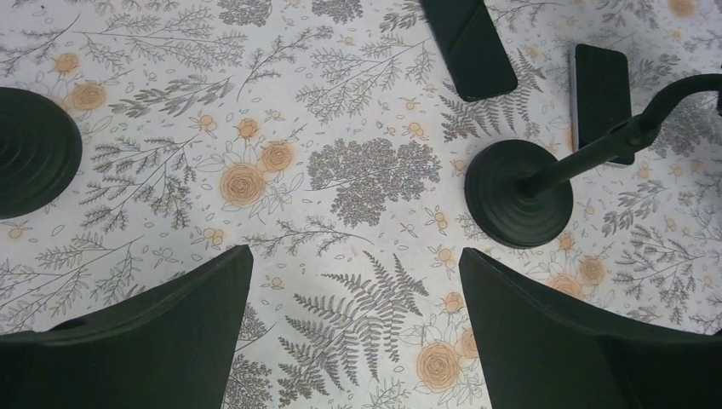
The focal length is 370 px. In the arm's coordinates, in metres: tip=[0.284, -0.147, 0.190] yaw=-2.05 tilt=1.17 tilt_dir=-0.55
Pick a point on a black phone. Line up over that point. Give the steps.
Black phone: pixel (479, 68)
Spot straight below the gripper: (325, 288)
Gap right in the image ~ 0.159 m
Gap up in the image ~ 0.237 m
Image right, in the arm's axes = (cos(yaw), sin(yaw)) = (cos(-2.05), sin(-2.05)) = (-0.461, -0.887)
Image up, in the arm's axes = (-sin(yaw), cos(yaw)) = (0.887, -0.461)
Move = gap right * image right + gap up * image up = 0.159 * (-0.461, -0.887) + 0.237 * (0.887, -0.461) = (0.137, -0.250) m
New position = tip + move = (0.284, -0.147) + (0.137, -0.250) = (0.421, -0.397) m
Distance to move = sqrt(0.137**2 + (-0.250)**2) = 0.285 m
Lined up before the move (within 0.02 m)? 0.285 >= 0.02, so no
